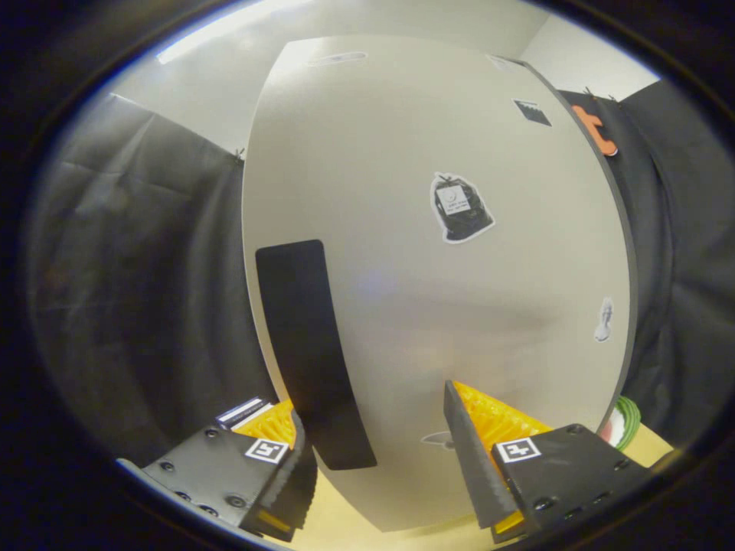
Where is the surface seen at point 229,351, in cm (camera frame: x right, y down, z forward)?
(-46.9, 27.9, 71.2)

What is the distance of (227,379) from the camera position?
65.5 cm

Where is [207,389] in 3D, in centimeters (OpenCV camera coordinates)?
(-51.5, 39.0, 58.8)

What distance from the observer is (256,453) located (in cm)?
5.9

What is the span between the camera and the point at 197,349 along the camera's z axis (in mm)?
618

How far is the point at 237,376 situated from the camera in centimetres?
69.5

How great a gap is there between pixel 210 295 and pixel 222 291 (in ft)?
0.181

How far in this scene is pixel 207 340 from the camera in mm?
653

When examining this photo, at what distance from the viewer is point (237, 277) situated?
0.841 meters

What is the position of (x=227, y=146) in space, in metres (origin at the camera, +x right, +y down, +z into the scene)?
(-0.682, -0.690, 0.889)

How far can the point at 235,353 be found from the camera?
0.727 metres

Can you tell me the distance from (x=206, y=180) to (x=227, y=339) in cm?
67.9

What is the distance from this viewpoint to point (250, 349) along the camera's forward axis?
30.81 inches

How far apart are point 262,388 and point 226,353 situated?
194mm

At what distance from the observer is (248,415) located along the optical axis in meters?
0.413

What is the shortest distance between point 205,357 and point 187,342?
0.078 metres
